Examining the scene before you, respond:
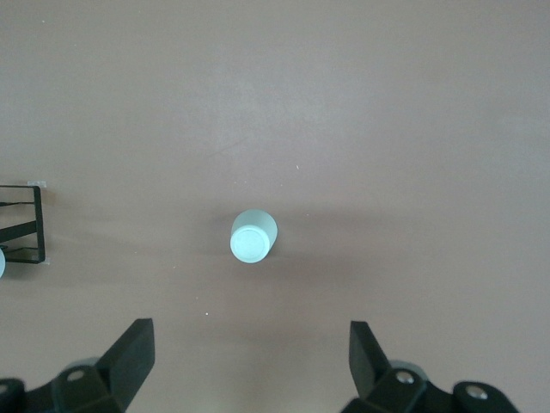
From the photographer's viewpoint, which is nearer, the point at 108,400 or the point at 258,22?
the point at 108,400

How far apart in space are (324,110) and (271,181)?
0.463ft

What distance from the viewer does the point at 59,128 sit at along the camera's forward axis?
536 mm

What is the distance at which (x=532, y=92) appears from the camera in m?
0.520

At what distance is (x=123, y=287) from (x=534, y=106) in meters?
0.745

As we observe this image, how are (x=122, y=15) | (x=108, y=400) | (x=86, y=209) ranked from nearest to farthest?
(x=108, y=400), (x=122, y=15), (x=86, y=209)

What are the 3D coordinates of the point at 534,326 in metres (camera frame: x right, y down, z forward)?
(0.456, 0.210, 0.583)

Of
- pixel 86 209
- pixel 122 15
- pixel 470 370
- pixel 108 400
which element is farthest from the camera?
pixel 470 370

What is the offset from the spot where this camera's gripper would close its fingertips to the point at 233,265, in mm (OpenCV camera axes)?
(-64, 39, 407)

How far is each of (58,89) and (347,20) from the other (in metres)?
0.468

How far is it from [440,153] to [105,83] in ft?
1.801

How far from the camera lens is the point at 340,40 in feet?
1.673

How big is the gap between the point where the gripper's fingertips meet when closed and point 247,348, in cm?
47.5

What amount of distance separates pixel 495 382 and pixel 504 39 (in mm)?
588

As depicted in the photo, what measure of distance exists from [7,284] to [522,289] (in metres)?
0.902

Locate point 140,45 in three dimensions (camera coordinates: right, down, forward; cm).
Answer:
(-21.3, -25.3, 51.4)

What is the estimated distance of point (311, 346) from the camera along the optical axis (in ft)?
1.951

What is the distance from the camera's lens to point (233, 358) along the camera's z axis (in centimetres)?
60.0

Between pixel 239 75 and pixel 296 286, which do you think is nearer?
pixel 239 75

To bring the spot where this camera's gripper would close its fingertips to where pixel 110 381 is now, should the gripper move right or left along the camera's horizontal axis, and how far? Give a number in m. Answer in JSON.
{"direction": "left", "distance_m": 0.047}

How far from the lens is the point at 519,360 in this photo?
1.950 feet

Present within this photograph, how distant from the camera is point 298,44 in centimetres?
51.2

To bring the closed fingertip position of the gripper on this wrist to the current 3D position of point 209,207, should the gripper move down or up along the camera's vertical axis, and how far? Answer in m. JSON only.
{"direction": "up", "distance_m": 0.060}

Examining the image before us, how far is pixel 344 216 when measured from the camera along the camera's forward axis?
556 millimetres

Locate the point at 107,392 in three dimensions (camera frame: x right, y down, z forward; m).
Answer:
(-0.055, 0.060, 0.108)

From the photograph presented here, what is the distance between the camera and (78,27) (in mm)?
510

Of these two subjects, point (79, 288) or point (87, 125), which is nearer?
point (87, 125)
